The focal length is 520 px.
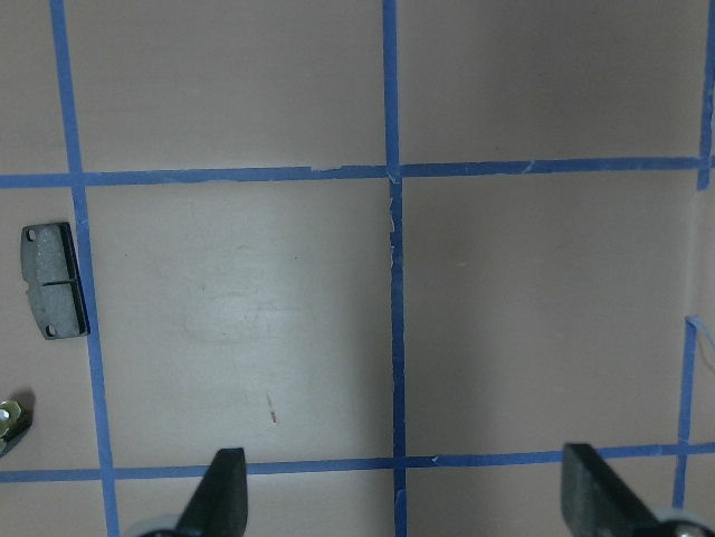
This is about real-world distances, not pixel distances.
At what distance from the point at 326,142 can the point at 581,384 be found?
28.6 cm

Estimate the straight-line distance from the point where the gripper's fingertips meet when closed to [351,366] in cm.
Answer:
26.4

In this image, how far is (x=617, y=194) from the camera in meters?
0.407

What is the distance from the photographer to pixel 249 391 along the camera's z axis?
42.3 centimetres

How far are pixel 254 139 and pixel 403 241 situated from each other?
13.9 cm

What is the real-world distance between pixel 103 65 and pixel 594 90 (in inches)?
14.52

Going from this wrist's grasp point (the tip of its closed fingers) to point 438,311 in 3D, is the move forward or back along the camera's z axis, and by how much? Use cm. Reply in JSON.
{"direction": "forward", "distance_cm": 25.7}

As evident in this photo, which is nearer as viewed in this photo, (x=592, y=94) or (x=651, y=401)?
(x=592, y=94)

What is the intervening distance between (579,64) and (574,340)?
21.6 cm

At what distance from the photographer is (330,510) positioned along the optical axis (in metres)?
0.441

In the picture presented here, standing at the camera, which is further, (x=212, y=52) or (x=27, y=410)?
(x=27, y=410)

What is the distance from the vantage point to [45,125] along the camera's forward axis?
387 millimetres

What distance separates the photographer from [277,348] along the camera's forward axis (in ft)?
1.372

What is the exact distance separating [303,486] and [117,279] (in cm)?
22.7

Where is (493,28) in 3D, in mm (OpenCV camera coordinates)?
(99, -180, 386)

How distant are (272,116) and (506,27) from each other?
187 millimetres

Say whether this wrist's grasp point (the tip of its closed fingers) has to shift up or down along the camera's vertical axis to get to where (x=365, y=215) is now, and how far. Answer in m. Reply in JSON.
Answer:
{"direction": "up", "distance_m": 0.101}

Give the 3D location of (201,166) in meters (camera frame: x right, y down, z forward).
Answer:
(-0.121, -0.080, 0.395)

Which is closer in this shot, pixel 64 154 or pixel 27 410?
pixel 64 154

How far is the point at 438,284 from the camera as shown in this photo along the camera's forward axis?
1.358 ft

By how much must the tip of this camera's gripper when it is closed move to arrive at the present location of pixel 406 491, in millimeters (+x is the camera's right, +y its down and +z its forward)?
(26, 130, 280)

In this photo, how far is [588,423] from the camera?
1.428 ft

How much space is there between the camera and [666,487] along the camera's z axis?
446mm

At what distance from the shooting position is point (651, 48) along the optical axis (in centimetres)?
39.1

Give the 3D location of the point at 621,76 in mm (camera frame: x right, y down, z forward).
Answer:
(199, -147, 393)
